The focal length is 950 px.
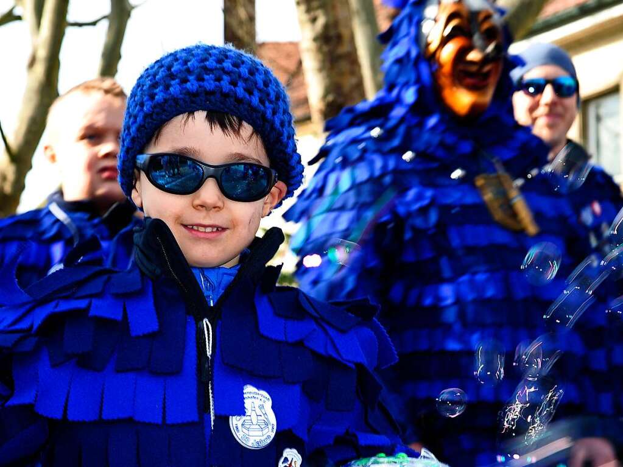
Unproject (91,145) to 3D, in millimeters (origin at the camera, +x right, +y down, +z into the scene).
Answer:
(-825, -328, 3539)

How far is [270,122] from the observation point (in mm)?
2145

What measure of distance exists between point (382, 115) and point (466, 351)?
904mm

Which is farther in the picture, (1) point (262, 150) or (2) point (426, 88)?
(2) point (426, 88)

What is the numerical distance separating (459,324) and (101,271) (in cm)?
125

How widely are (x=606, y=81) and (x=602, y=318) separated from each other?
9261 mm

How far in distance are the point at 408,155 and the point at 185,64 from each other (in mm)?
1127

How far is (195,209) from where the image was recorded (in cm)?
200

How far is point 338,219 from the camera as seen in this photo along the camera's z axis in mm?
2977

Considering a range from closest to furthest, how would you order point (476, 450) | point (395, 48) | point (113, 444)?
point (113, 444) → point (476, 450) → point (395, 48)

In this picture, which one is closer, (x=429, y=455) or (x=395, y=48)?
(x=429, y=455)

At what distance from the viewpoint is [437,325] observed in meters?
2.91

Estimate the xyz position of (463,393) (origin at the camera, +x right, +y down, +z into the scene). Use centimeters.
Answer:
(45, 48, 282)

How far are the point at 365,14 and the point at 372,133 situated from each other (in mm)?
3334

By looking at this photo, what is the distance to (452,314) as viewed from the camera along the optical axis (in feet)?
9.51

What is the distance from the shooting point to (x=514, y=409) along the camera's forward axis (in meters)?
2.77

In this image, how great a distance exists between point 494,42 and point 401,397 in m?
1.19

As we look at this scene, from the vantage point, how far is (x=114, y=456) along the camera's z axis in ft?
6.01

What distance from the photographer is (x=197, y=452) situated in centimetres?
188

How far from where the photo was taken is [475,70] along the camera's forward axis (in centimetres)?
307

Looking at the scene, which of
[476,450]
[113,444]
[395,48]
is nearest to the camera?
[113,444]

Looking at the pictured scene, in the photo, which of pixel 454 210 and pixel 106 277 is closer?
pixel 106 277

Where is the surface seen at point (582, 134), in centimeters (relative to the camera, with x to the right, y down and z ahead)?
(337, -123, 1176)
